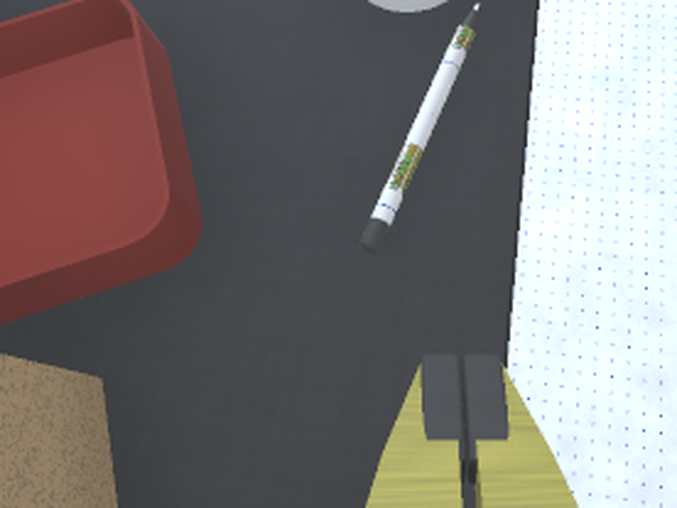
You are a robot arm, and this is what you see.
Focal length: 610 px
Is the gripper's aim off the spot at pixel (x=413, y=177) by no more than 0.0093 m? No.
How far are the tips of the gripper jaws from the pen? Report lengths in m. Number only. 0.128
how far r the fingers from the spot at pixel (x=116, y=430)
Report lengths in m. Number only. 0.153
If we only count the gripper's forward direction, how far is the spot at pixel (x=413, y=177) from the fingertips? Report lengths in m. Number only. 0.119
